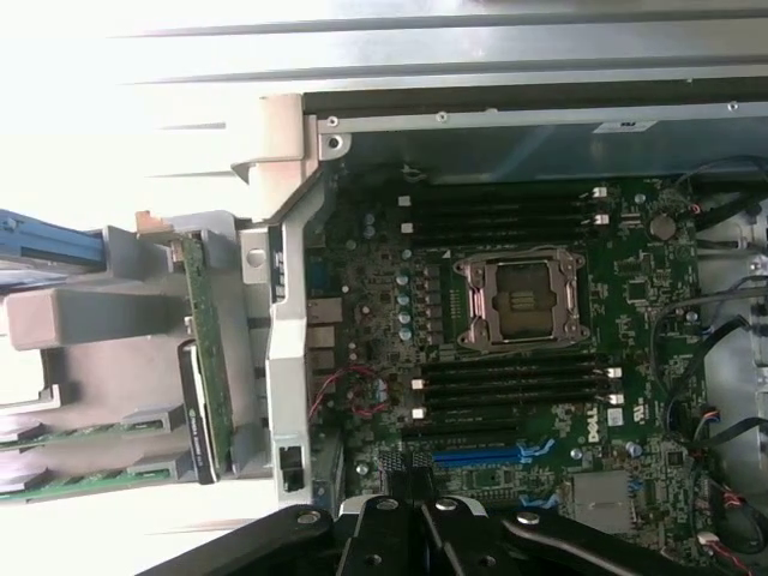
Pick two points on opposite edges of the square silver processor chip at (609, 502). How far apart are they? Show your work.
True size ≈ 4.1 cm
Endpoints: (575, 505), (629, 501)
Apparent size = √((629 − 575)² + (505 − 501)²) = 54 px
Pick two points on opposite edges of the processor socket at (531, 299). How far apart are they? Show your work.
True size ≈ 8.3 cm
Endpoints: (470, 303), (576, 297)
Apparent size = √((576 − 470)² + (303 − 297)²) = 106 px
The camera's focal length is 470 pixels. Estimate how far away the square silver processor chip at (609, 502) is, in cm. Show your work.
Depth = focal length × true size ÷ apparent size = 470 × 4.1 ÷ 54 = 35.7 cm
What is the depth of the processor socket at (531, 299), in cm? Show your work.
Depth = focal length × true size ÷ apparent size = 470 × 8.3 ÷ 106 = 36.8 cm
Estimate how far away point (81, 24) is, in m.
0.38
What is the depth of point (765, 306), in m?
0.36
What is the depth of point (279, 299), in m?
0.23
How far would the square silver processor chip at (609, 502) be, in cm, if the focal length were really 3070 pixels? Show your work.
Depth = focal length × true size ÷ apparent size = 3070 × 4.1 ÷ 54 = 233.1 cm
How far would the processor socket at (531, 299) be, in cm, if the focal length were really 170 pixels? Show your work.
Depth = focal length × true size ÷ apparent size = 170 × 8.3 ÷ 106 = 13.3 cm
